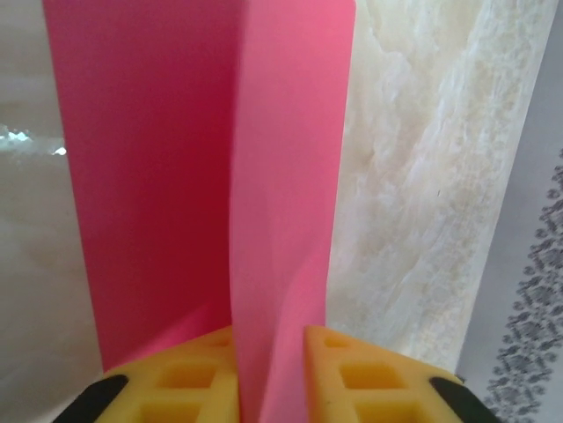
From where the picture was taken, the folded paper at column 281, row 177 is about 11.6 cm away.
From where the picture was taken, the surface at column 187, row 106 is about 8.5 cm away.
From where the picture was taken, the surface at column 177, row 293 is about 9.6 cm away.
